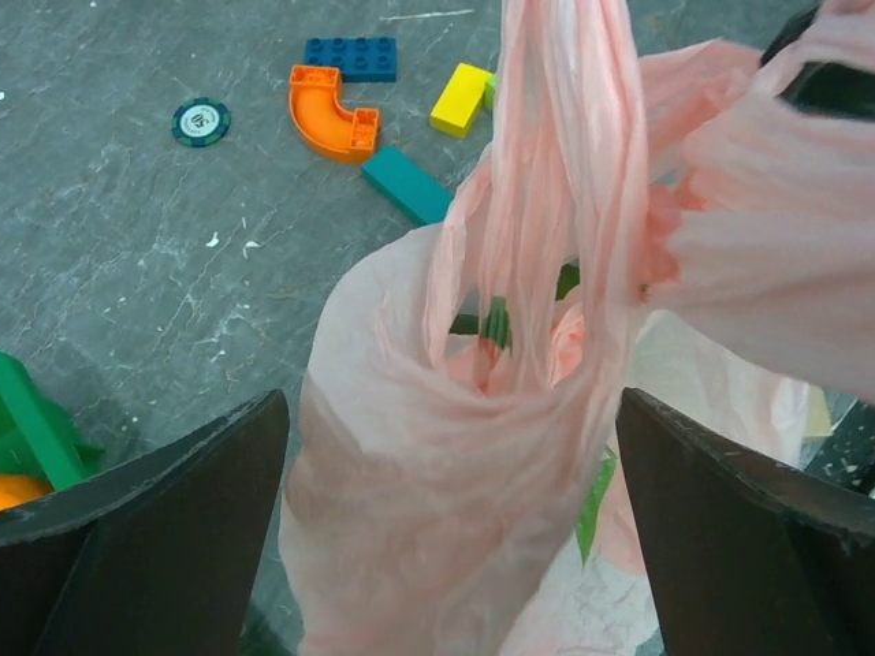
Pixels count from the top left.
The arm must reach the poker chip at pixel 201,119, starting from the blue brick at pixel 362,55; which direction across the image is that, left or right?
left

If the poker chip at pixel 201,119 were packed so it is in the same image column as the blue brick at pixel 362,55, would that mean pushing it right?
yes

